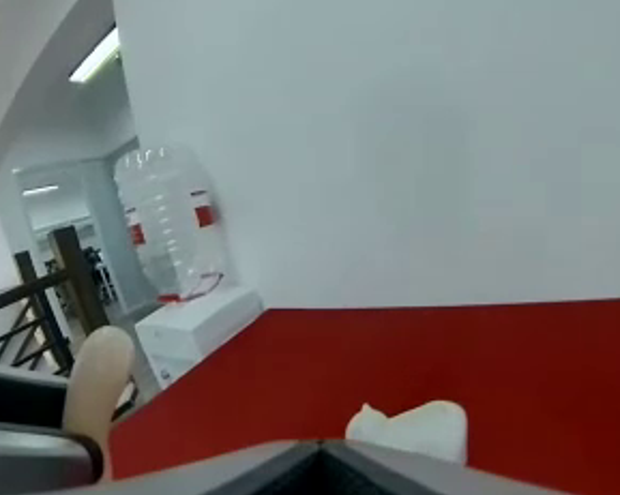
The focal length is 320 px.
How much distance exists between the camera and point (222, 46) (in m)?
0.846

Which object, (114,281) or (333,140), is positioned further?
(114,281)

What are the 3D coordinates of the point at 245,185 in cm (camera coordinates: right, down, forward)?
(-18.6, -18.2, 92.9)

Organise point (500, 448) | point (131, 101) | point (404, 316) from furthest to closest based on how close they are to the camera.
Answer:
1. point (131, 101)
2. point (404, 316)
3. point (500, 448)

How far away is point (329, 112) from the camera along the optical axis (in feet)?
2.526

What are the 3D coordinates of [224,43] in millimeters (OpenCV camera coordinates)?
(-241, -583, 841)

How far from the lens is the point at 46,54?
4.344 ft

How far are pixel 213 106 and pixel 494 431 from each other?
1.015 meters

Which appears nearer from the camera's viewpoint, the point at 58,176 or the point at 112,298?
the point at 58,176

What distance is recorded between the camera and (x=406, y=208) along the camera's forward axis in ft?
2.459

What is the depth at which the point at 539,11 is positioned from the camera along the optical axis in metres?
0.513

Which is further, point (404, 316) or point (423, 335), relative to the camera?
point (404, 316)

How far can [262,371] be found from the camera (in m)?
0.663

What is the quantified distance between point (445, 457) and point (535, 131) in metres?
0.640

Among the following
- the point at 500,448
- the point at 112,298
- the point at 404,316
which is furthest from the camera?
the point at 112,298

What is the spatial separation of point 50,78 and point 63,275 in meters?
1.354

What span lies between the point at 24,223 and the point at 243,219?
391.5 cm

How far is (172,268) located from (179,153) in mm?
331

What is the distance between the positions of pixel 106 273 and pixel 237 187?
460.4cm

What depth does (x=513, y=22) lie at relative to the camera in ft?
1.785

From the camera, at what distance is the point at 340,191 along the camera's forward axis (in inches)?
31.91

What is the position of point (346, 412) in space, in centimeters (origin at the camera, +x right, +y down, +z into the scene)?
(6.0, 26.8, 48.3)

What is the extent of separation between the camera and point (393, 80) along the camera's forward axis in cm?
68.6
